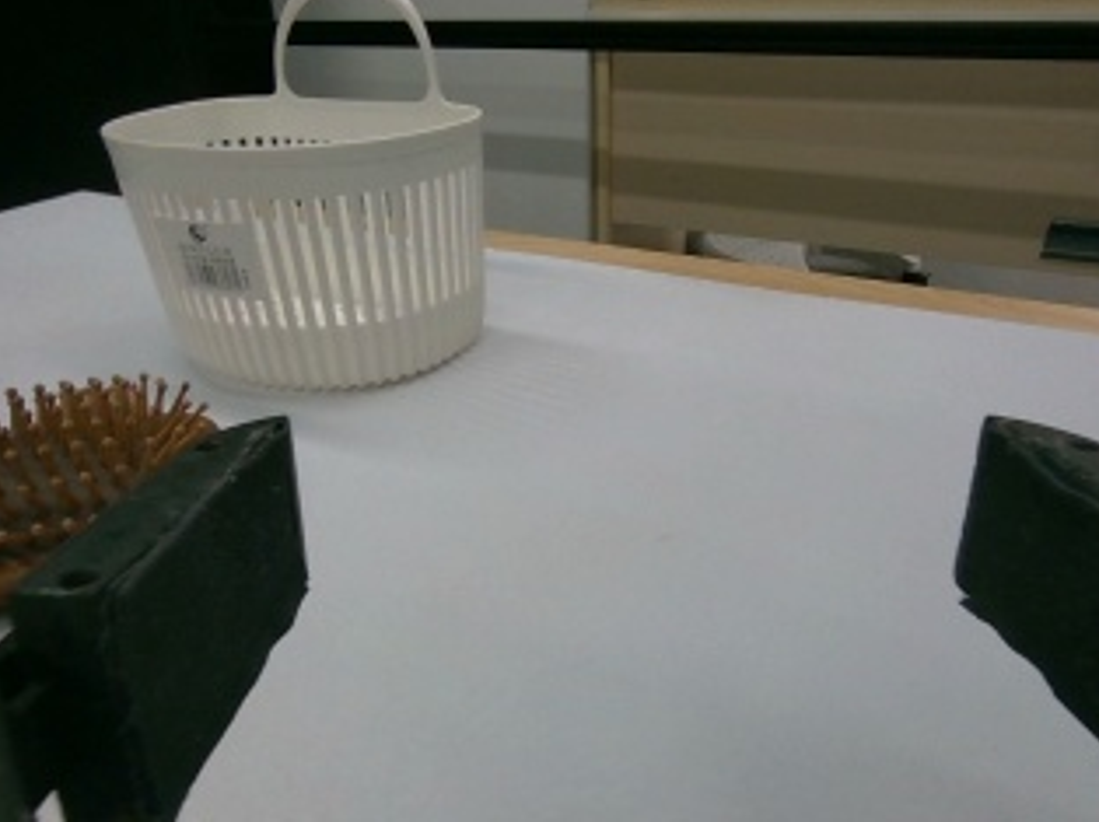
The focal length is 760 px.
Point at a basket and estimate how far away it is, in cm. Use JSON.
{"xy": [302, 197], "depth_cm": 27.0}
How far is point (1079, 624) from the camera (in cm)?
7.7
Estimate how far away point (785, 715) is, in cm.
17.5
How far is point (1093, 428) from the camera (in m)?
0.28
